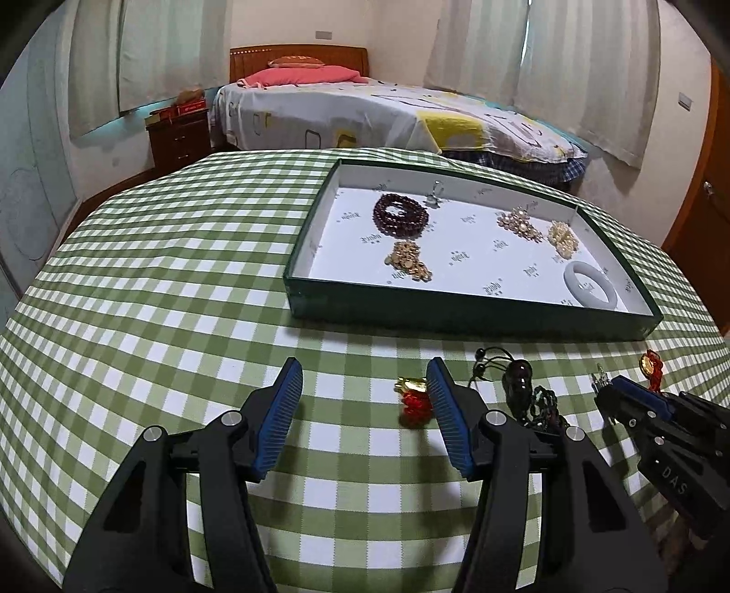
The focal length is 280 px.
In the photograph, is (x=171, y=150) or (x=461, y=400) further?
(x=171, y=150)

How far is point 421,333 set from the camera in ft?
0.554

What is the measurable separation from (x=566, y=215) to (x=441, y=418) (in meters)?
0.358

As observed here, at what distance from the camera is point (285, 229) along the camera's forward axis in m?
0.241

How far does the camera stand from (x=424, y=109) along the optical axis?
515mm

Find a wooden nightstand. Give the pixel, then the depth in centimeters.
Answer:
(180, 137), 138.1 centimeters

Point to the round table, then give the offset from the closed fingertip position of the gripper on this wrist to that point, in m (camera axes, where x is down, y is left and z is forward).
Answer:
(160, 283), offset (-0.044, 0.164, 0.051)

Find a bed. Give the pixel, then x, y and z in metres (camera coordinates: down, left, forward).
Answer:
(388,114), at (-0.385, -0.049, 0.512)

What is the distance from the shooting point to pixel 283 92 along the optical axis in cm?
84.2

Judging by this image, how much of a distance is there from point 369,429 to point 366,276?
0.109 m

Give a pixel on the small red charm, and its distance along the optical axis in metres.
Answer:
(413, 397), 0.122 metres

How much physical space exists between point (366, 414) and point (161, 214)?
31.8 centimetres

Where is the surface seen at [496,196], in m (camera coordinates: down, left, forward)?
(-0.119, -0.160, 0.302)

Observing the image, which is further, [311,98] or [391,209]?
[311,98]

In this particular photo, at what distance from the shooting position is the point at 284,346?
15.5cm

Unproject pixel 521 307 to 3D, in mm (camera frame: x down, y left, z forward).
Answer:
(8, -91, 146)

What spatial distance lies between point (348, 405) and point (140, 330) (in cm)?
15.2

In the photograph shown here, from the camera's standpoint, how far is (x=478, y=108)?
1034mm

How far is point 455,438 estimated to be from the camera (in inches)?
3.00

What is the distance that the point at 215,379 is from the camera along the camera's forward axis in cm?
13.4
